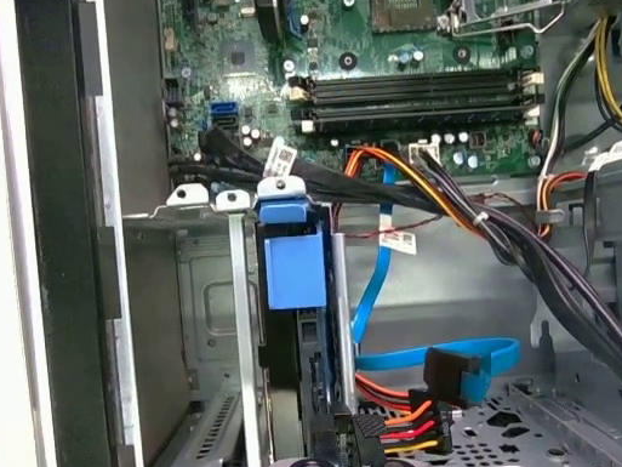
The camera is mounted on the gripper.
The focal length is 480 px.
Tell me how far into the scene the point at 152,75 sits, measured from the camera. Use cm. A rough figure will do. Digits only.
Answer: 29
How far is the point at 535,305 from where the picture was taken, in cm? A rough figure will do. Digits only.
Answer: 33
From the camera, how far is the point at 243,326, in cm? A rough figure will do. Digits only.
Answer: 18
